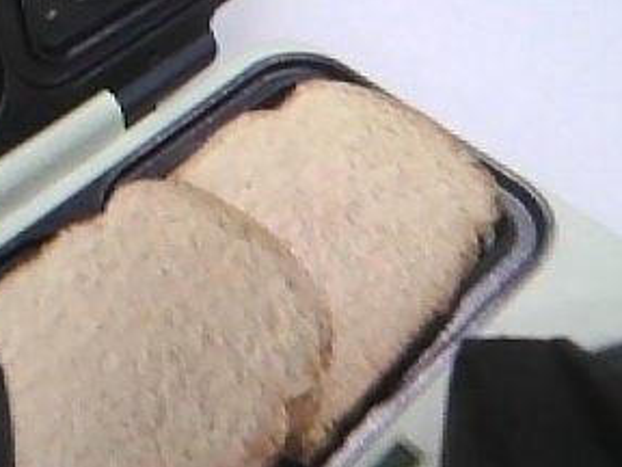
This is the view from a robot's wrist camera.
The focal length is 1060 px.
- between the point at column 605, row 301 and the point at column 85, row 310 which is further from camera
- The point at column 605, row 301
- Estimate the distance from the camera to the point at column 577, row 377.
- 10.5 cm
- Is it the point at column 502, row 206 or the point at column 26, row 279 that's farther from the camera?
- The point at column 502, row 206
